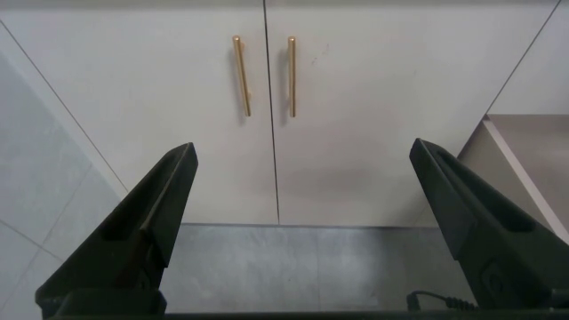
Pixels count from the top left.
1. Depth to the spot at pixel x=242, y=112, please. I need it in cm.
Around 54.0cm
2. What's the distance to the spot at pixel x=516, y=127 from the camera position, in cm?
Around 56.4cm
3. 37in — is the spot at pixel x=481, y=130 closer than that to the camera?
Yes
